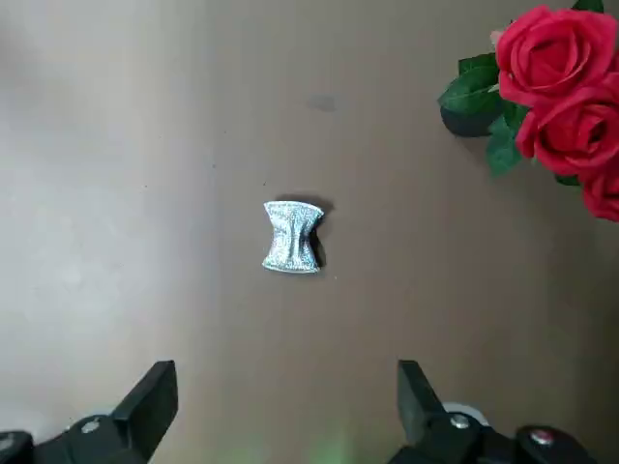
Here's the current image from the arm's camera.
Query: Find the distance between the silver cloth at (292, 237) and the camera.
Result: 23.4 in or so.
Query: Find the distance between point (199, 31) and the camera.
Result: 21.9 in or so.
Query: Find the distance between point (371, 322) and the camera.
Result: 25.5 in or so.
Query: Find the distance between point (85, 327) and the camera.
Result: 25.5 in or so.
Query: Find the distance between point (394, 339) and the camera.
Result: 25.7 in or so.
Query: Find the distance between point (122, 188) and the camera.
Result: 23.7 in or so.
